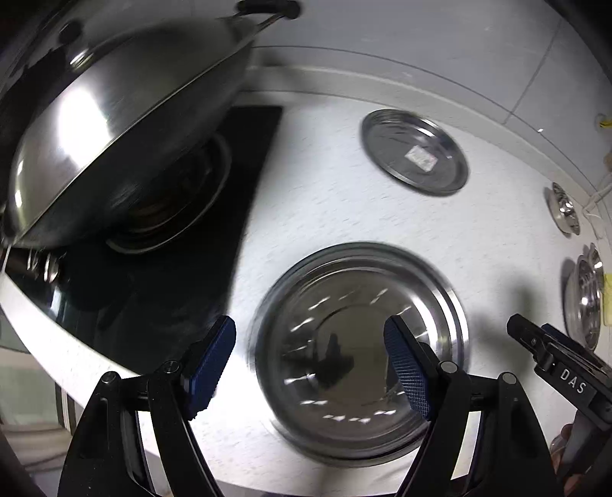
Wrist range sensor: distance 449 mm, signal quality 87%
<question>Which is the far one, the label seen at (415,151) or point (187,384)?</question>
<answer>the label seen at (415,151)</answer>
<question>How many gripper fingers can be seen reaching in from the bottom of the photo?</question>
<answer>There are two gripper fingers.</answer>
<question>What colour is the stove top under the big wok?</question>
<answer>The stove top is black.</answer>
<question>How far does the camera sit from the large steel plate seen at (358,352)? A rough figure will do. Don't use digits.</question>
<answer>twenty-three centimetres</answer>
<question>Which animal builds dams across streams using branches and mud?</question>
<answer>Beavers build dams across streams.</answer>
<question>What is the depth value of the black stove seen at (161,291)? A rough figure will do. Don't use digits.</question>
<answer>twenty-four centimetres</answer>
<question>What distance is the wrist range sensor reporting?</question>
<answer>The wrist range sensor is reporting 449 mm.</answer>
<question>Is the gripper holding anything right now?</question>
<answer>No, nothing.</answer>
